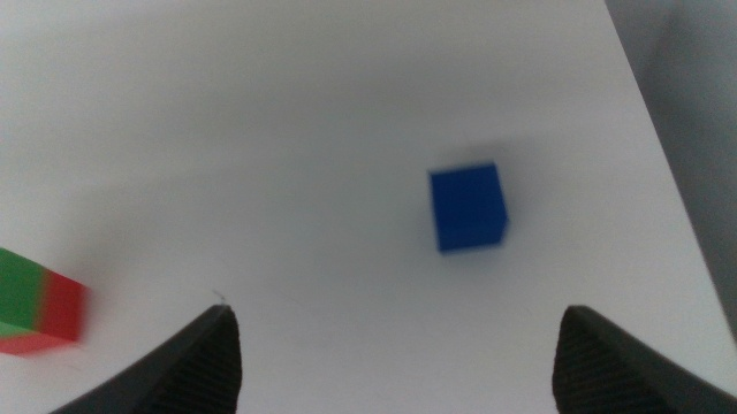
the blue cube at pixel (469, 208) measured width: 4.7 cm
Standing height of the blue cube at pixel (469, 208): 6.2 cm
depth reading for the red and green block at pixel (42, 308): 37.2 cm
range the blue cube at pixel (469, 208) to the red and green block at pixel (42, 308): 31.0 cm
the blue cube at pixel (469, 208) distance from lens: 35.6 cm
